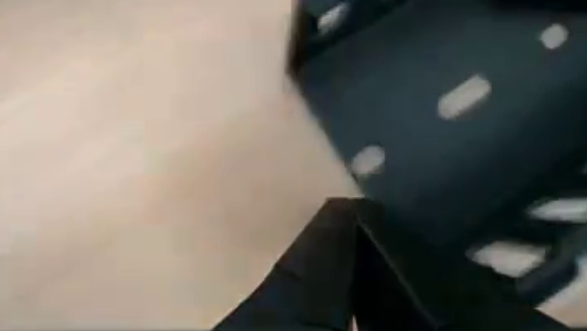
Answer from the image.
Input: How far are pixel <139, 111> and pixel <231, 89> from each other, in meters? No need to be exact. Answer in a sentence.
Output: The vector from pixel <139, 111> to pixel <231, 89> has a length of 0.02 meters.
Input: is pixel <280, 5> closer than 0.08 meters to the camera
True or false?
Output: False
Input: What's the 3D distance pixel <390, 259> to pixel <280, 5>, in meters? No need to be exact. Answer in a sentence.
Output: From pixel <390, 259> to pixel <280, 5> it is 0.06 meters.
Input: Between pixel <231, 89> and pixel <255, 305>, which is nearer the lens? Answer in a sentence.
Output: Between pixel <255, 305> and pixel <231, 89>, the one more in the foreground is pixel <255, 305>.
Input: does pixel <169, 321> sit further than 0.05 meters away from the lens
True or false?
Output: True
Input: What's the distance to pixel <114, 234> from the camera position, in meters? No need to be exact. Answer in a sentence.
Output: The z-distance from the camera to pixel <114, 234> is 0.11 meters.
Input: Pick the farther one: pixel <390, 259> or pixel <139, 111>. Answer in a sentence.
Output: In terms of distance to the camera, between pixel <390, 259> and pixel <139, 111> the larger belongs to pixel <139, 111>.
